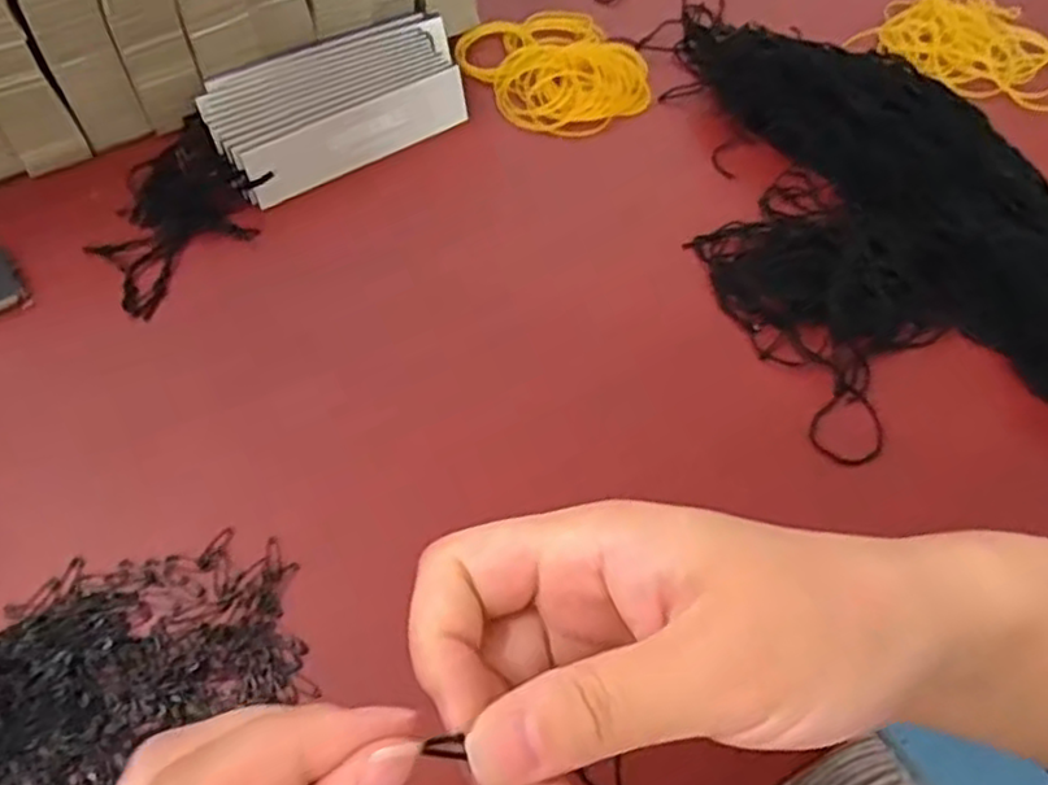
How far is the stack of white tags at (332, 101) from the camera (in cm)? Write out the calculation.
Edge pixels: (219, 149), (450, 50)
True size: about 13.6 cm
Apparent size = sqrt((450 - 219)^2 + (149 - 50)^2) = 251 px
Focal length: about 840 px
Distance = focal length * true size / apparent size = 840 * 13.6 / 251 = 45.5 cm
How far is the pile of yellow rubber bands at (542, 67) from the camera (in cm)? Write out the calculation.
Edge pixels: (461, 71), (649, 71)
True size: about 11.1 cm
Apparent size = 649 - 461 = 188 px
Distance = focal length * true size / apparent size = 840 * 11.1 / 188 = 49.6 cm
